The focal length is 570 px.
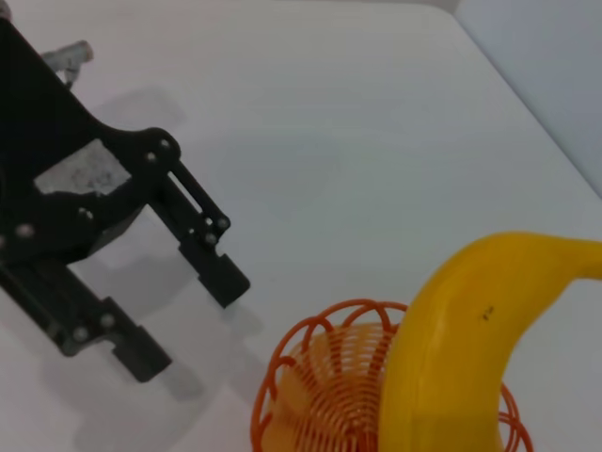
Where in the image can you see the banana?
(462, 348)

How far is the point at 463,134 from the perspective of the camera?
0.459 m

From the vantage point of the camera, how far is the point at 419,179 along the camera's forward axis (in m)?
0.413

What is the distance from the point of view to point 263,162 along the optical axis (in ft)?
1.292

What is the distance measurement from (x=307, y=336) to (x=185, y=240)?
0.083 m

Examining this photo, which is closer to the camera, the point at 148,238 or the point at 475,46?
the point at 148,238

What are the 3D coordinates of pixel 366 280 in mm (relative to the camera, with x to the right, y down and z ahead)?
(36, 32, 343)

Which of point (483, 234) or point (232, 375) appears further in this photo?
point (483, 234)

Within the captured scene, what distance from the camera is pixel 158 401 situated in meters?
0.273

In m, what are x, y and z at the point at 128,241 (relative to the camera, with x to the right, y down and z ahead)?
(-0.103, 0.008, 0.330)

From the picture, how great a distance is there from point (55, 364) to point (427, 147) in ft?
0.976

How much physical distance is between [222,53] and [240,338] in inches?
10.36

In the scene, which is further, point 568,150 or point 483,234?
point 568,150

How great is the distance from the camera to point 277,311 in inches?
12.49

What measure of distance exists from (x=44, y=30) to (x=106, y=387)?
30.4cm

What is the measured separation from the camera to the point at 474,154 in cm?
44.4

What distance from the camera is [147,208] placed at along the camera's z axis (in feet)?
1.142

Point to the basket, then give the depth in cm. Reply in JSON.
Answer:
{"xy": [311, 378], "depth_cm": 27.2}

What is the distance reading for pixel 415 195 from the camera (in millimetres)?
401
